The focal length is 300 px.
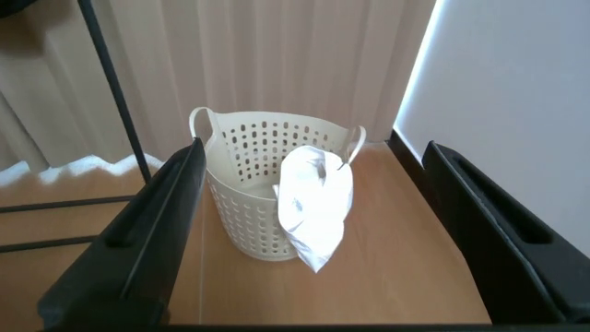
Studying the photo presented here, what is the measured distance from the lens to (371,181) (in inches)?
48.20

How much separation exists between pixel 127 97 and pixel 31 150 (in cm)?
38.3

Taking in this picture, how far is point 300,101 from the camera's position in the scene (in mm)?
1192

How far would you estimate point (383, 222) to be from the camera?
1.070 metres

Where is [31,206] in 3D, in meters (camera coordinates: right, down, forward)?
(-0.895, 0.134, 1.021)

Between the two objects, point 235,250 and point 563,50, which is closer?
point 563,50

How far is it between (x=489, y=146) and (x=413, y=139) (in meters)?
0.376

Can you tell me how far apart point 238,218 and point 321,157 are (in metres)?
0.267

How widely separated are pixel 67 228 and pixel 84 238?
92mm

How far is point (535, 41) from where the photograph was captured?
0.713 meters

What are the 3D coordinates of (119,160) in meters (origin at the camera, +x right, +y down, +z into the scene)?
(-0.700, -0.025, 1.209)

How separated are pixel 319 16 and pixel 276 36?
0.156 m

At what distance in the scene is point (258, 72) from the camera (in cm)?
107.3

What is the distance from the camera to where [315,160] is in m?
0.722

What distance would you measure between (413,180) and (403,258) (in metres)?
0.389

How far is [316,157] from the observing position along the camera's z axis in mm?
722

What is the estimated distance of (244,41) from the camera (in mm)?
994

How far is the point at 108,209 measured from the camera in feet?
3.432

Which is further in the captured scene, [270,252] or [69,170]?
[69,170]

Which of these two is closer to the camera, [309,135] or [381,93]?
[309,135]

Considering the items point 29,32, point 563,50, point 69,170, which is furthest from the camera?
point 69,170

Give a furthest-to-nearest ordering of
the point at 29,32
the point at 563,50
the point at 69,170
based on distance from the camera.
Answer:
1. the point at 69,170
2. the point at 29,32
3. the point at 563,50

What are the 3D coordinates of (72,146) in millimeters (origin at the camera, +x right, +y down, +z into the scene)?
(-828, -79, 1120)
